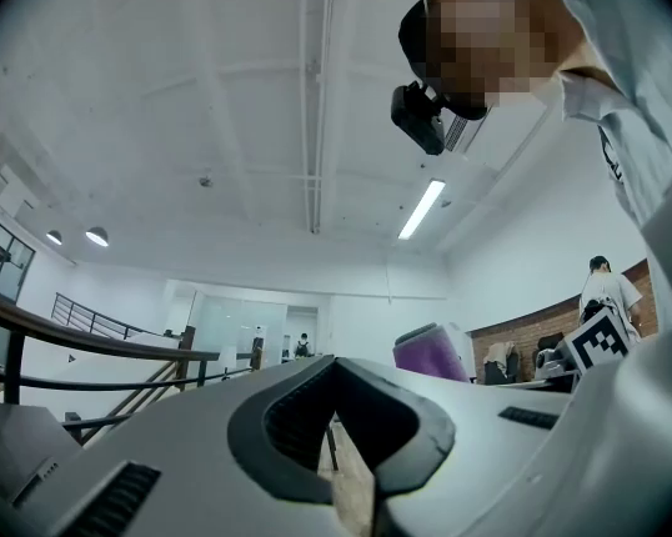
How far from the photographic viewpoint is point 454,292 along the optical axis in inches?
137.67

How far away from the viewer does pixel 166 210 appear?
3159 mm

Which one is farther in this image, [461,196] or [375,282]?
[375,282]

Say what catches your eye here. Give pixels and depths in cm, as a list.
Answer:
- cloth [435, 354]: 17.7 cm

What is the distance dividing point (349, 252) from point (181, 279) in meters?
3.350

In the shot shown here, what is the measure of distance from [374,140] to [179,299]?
5.892m

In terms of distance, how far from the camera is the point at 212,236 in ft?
11.061

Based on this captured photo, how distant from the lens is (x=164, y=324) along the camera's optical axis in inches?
123.42

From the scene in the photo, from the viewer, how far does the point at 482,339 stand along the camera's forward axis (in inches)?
108.26

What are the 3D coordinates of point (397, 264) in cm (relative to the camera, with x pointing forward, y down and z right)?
(363.3, -8.3, 122.7)

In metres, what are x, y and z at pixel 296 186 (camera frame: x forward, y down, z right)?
(2.879, -1.339, -0.645)

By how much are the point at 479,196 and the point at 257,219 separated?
3.944 metres

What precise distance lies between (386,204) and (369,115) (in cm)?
147.1

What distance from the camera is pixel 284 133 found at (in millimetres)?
2050

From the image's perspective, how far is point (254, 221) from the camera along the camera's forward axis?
3451 mm

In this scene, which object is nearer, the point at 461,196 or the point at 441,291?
the point at 461,196

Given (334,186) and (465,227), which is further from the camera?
(465,227)

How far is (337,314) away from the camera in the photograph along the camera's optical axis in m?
3.268
